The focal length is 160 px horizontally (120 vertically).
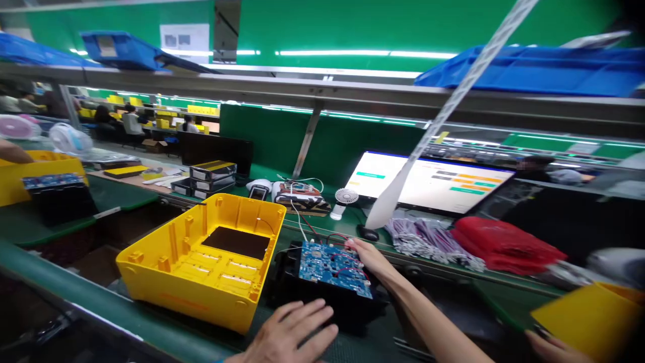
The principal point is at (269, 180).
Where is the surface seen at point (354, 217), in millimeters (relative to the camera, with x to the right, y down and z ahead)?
(417, 245, 783)

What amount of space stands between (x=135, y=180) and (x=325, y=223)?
1027mm

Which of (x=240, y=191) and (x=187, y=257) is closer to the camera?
(x=187, y=257)

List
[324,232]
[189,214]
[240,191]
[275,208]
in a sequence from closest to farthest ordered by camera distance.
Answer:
[189,214], [275,208], [324,232], [240,191]

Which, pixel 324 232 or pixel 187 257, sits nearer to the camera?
pixel 187 257

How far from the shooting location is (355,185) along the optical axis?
78.4 centimetres

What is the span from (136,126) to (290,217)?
172.47 inches

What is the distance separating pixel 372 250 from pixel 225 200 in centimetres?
42.8

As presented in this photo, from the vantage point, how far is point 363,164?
2.348ft

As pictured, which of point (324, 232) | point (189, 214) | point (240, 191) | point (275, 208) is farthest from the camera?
point (240, 191)

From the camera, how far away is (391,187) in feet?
1.179

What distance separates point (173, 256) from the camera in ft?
1.327

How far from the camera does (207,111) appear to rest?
406.3 centimetres

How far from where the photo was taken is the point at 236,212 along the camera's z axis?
0.546 metres

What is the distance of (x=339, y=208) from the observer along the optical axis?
73.0 cm

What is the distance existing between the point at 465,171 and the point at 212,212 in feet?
3.352

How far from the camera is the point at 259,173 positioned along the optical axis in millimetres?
1132

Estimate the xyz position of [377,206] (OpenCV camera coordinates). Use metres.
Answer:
(0.273, 0.090, 0.404)

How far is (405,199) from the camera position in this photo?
2.476 feet

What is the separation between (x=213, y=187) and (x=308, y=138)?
0.592m

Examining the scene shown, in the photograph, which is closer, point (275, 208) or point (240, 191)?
point (275, 208)

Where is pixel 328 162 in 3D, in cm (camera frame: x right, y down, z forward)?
(39.4, -15.6, 107.4)

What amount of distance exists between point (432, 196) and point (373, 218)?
21.59 inches
